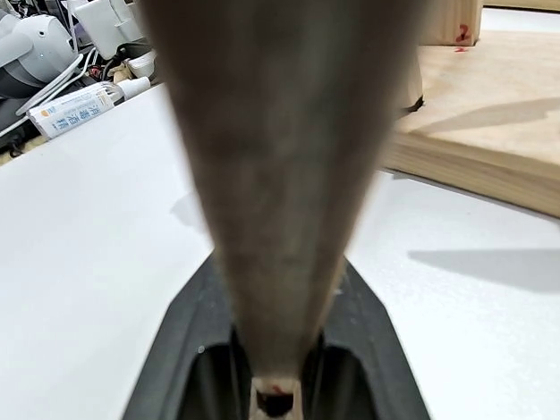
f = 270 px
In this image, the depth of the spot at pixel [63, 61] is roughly 15 inches.
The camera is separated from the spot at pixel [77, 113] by 13 inches.
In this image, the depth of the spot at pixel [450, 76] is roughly 7 inches.
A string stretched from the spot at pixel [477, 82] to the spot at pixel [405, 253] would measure 5 inches.
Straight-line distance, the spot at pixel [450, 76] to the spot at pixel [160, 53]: 8 inches.
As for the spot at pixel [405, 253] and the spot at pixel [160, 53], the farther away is the spot at pixel [405, 253].
